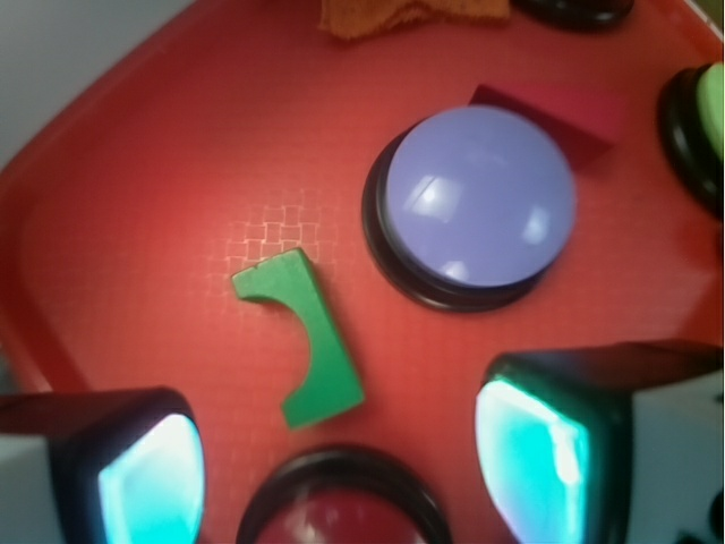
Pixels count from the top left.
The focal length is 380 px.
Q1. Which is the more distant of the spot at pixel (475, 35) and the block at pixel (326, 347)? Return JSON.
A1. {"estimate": "spot at pixel (475, 35)"}

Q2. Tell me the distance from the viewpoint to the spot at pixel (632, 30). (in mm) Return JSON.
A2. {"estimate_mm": 183}

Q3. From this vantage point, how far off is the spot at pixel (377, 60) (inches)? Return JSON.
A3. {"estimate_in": 7.2}

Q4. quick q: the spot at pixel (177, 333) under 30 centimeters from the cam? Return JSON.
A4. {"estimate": true}

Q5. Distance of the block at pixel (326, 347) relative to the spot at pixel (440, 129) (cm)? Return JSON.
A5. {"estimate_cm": 9.1}

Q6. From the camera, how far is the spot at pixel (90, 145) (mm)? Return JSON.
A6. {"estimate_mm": 182}

